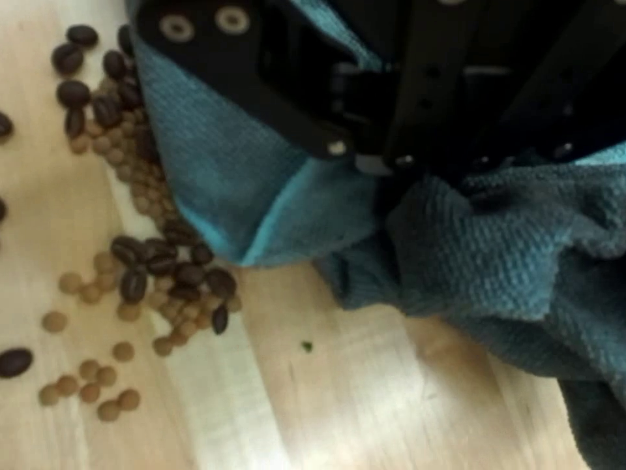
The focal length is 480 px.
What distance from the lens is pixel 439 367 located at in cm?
19.9

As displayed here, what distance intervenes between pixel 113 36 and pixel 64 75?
0.025 m

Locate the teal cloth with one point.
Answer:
(501, 241)

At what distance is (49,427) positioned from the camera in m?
0.172

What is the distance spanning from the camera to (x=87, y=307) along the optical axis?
0.588ft

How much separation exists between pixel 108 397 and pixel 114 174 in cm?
8.4

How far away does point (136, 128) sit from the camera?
188mm

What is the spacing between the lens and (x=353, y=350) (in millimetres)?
194

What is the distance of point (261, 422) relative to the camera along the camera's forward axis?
0.184m

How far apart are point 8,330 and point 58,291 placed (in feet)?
0.069

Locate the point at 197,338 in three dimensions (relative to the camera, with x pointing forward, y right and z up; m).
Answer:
(0.184, -0.044, -0.040)

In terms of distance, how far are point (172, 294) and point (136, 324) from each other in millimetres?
17

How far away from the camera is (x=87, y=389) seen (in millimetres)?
175

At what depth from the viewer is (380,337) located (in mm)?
196

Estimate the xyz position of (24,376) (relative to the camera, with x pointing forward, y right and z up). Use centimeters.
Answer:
(17.3, -10.4, -5.1)
